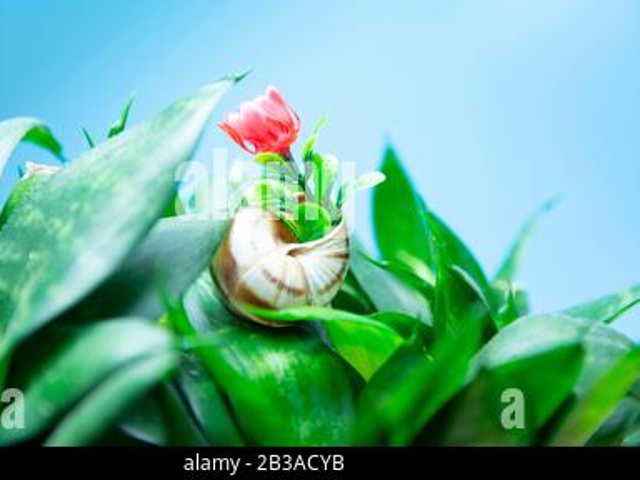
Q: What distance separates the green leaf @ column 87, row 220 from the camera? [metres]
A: Approximately 0.273 metres
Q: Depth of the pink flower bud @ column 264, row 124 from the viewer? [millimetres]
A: Approximately 352 millimetres
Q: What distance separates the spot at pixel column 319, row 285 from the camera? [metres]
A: Approximately 0.315 metres
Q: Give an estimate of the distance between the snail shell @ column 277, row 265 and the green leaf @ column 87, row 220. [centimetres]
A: Approximately 5.8 centimetres
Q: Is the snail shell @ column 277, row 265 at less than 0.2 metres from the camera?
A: Nope
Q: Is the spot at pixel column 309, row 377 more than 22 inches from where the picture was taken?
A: Nope
